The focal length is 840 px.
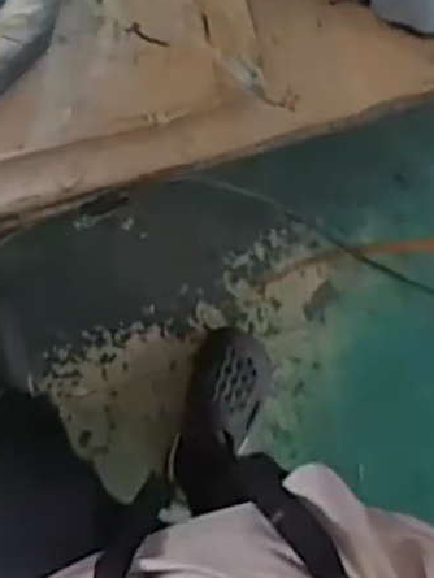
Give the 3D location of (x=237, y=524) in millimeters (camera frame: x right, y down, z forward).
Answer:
(11, 152, 596)

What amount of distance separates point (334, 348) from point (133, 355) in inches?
13.71

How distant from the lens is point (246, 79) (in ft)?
2.19

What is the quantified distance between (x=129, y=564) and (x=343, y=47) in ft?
1.43

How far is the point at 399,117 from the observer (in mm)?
1384

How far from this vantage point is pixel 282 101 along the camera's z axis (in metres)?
0.71

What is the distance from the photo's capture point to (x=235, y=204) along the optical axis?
1.43m

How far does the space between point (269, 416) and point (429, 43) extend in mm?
866

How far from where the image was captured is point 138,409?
146.7 cm

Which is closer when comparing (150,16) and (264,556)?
(264,556)

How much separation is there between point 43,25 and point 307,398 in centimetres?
98.3

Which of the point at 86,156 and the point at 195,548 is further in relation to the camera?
the point at 86,156

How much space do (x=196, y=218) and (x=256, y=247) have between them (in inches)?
4.55

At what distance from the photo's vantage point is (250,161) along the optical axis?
4.628 ft

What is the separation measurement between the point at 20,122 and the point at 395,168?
0.89 meters

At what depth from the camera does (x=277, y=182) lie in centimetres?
142.2

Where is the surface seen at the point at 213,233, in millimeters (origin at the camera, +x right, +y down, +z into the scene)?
(-6, -97, 1435)

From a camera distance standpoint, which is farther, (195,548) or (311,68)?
(311,68)

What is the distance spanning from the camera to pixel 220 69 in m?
0.67

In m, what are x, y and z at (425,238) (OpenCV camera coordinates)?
(0.347, -0.090, 1.456)

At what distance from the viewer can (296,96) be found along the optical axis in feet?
2.33
